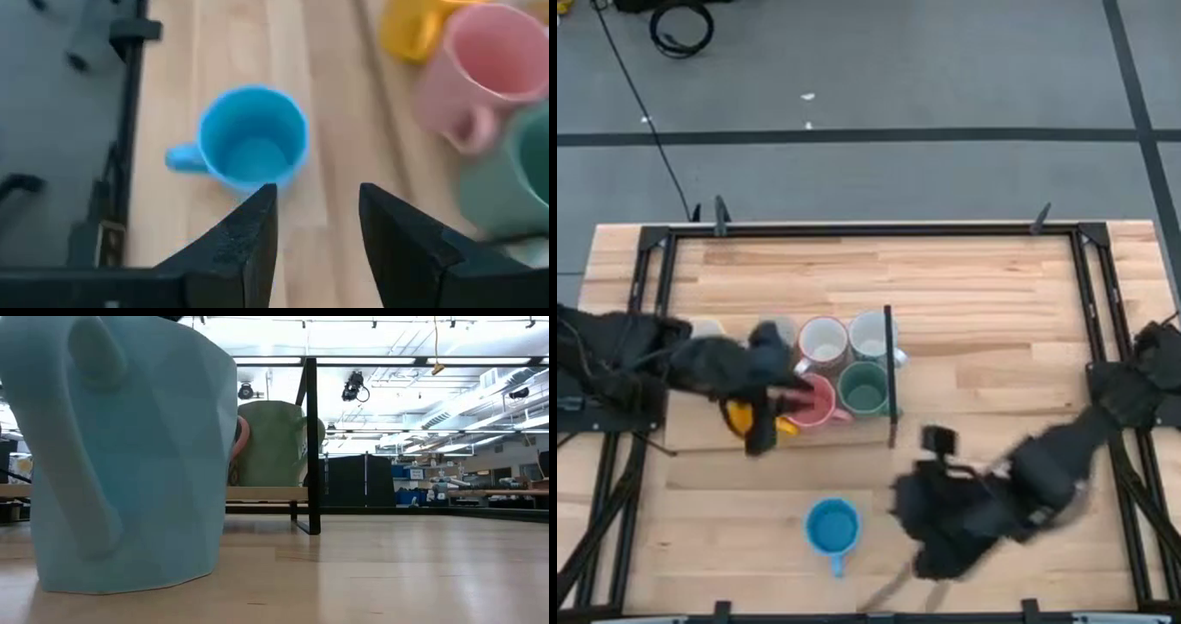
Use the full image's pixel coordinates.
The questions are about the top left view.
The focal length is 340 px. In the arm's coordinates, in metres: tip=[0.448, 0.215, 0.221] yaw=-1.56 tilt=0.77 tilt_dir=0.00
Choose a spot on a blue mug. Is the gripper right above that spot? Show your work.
Blue mug: pixel (253, 140)
Spot straight below the gripper: (299, 253)
Gap right in the picture ≈ -0.046 m
Gap up in the picture ≈ 0.109 m
Picture right, in the arm's axes = (cos(yaw), sin(yaw)) = (cos(-1.56), sin(-1.56)) = (0.011, -1.000)
Picture up, in the arm's axes = (-sin(yaw), cos(yaw)) = (1.000, 0.011)
Move = gap right × picture right + gap up × picture up = -0.046 × (0.011, -1.000) + 0.109 × (1.000, 0.011) = (0.108, 0.047) m
New position = tip + move = (0.448, 0.215) + (0.108, 0.047) = (0.556, 0.262) m
Length of the move = √(0.108² + 0.047²) = 0.118 m
Lined up (within 0.02 m)? 0.118 ≥ 0.02, so no
